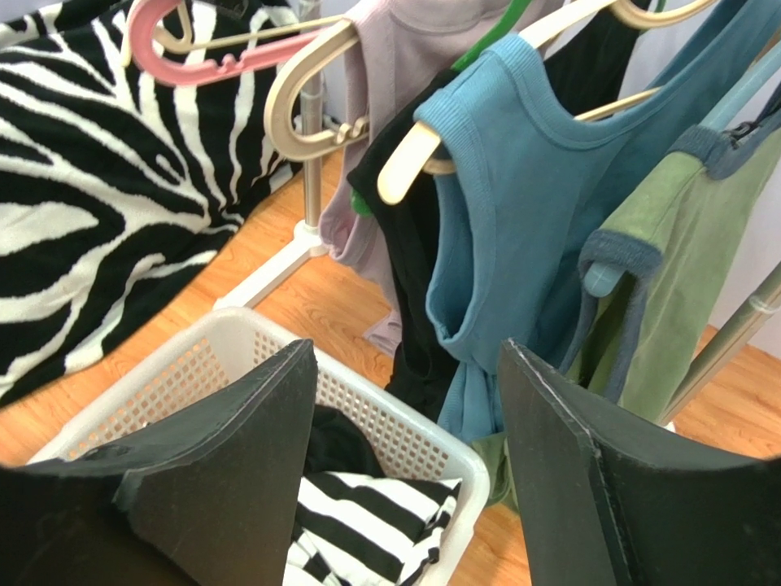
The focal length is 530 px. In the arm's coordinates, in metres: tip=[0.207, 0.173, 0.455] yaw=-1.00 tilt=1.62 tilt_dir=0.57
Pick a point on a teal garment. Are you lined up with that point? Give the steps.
Teal garment: pixel (551, 168)
Spot straight below the gripper: below the picture
Error right in the picture ≈ 0.104 m
Error up in the picture ≈ 0.215 m
Picture right, in the arm's axes = (cos(yaw), sin(yaw)) = (cos(-1.00), sin(-1.00)) = (0.540, -0.841)
Picture up, in the arm's axes = (-sin(yaw), cos(yaw)) = (0.841, 0.540)
Move = error right × picture right + error up × picture up = 0.104 × (0.540, -0.841) + 0.215 × (0.841, 0.540) = (0.237, 0.029) m
Goal = tip + move = (0.207, 0.173) + (0.237, 0.029) = (0.444, 0.202) m
Length of the move = √(0.237² + 0.029²) = 0.239 m
Lined up (within 0.02 m)? 0.239 ≥ 0.02, so no
